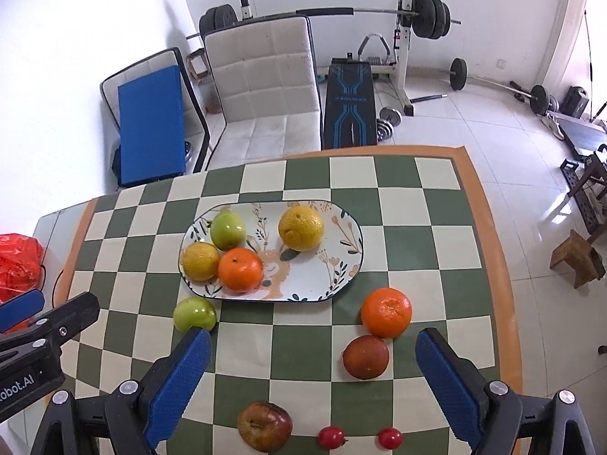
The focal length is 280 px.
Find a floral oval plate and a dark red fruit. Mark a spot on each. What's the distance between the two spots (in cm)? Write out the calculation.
Floral oval plate: pixel (341, 259), depth ≈ 38.8 cm
Dark red fruit: pixel (366, 357), depth ≈ 29.1 cm
Offset across the image ≈ 11.1 cm
Depth offset = 38.8 - 29.1 = 9.7 cm
Total distance = sqrt(offset across the image^2 + depth offset^2) = sqrt(11.1^2 + 9.7^2) = 14.7 cm
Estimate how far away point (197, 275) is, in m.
0.362
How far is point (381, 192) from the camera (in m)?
0.444
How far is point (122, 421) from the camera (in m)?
0.050
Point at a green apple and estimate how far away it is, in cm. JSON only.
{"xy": [195, 315], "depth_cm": 33.2}
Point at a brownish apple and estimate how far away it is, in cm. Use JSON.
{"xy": [264, 426], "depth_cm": 26.1}
